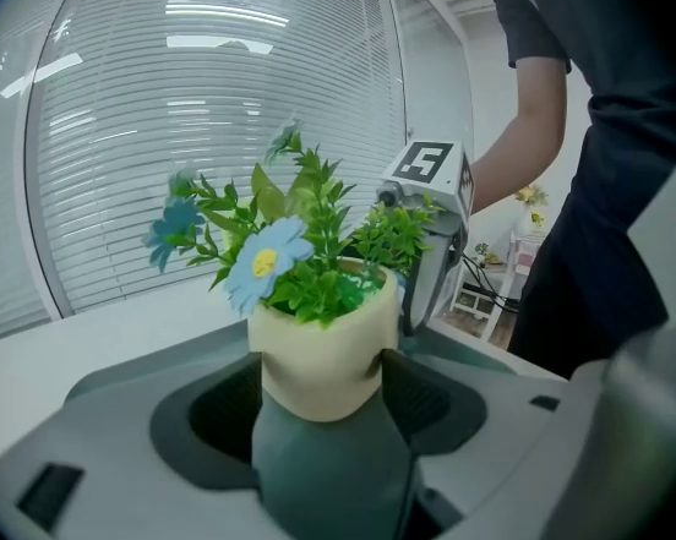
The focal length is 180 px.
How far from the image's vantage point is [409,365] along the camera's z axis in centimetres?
7.2

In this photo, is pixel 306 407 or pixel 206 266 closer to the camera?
pixel 306 407

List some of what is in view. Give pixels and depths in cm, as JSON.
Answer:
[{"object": "cream pot", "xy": [325, 354], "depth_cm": 7.8}]

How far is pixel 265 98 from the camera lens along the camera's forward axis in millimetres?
285

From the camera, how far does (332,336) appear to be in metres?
0.077

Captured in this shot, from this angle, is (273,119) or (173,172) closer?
(173,172)

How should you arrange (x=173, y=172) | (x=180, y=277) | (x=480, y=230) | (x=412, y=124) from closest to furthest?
(x=173, y=172) → (x=180, y=277) → (x=412, y=124) → (x=480, y=230)

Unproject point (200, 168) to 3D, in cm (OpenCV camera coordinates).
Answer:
(-26.4, -19.8, 27.2)

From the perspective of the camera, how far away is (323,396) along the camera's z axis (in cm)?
8.7

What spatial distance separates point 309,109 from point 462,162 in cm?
39.6

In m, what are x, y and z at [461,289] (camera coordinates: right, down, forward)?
(1.073, 0.174, 1.456)

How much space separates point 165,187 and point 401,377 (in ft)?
1.453

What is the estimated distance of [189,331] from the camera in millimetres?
192

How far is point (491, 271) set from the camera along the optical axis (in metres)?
1.053

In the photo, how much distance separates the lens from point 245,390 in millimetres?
64

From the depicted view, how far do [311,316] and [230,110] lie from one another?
17.09 inches

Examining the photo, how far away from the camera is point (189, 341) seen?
0.136 meters

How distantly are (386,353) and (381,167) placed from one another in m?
0.593
